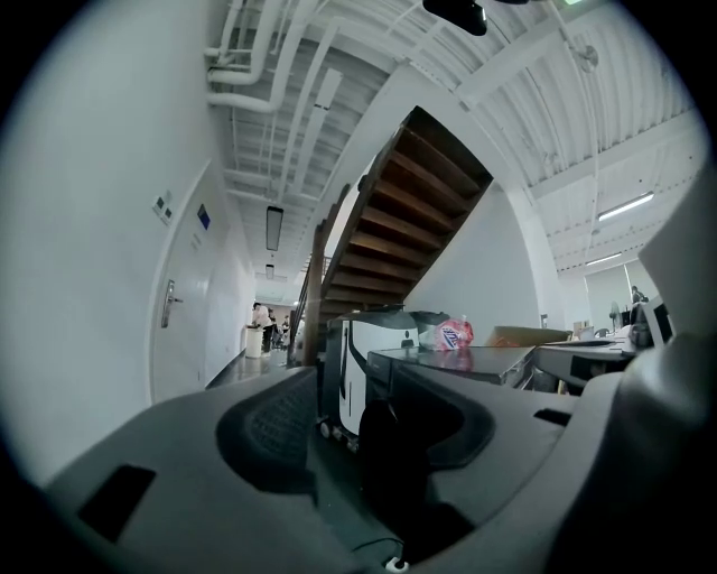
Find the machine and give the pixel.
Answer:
(469,366)

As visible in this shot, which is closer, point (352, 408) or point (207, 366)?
point (352, 408)

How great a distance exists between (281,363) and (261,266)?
291.1 centimetres

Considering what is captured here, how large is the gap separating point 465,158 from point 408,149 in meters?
0.683

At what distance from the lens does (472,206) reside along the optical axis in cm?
176.0

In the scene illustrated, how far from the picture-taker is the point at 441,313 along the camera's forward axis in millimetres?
1697

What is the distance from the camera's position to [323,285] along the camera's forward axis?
7.283ft

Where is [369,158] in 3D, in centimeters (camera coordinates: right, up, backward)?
(10.6, 117.9, -141.3)

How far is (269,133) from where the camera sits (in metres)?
1.263

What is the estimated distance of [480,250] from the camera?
168.5 centimetres

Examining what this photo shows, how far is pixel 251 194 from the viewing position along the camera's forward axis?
5.758 ft

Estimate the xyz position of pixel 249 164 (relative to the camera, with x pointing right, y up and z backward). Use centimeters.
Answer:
(-129.4, 140.6, -157.8)

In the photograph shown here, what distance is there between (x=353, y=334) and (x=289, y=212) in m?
2.339

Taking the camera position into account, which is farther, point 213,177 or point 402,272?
point 402,272

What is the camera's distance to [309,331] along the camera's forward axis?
6.956ft

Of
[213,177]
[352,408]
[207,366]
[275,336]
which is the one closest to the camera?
[352,408]

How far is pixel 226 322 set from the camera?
8.298 ft

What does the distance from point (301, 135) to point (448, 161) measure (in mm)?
1459
